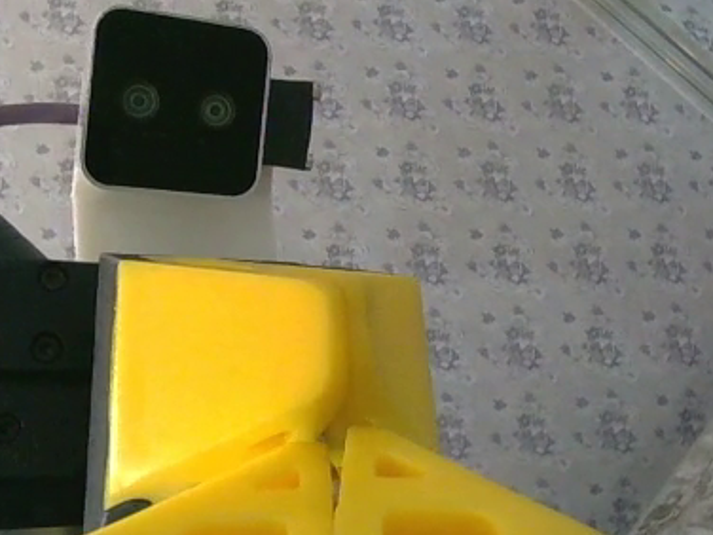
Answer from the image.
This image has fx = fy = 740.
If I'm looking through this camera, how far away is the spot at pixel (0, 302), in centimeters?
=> about 16.5 centimeters
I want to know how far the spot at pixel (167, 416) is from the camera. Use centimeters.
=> about 9.2 centimeters
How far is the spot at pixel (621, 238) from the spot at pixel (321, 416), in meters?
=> about 0.762 meters
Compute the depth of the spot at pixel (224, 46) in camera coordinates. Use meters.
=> about 0.161 meters
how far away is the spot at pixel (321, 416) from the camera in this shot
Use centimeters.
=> about 8.7 centimeters
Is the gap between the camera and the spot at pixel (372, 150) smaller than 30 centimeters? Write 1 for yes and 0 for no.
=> 0
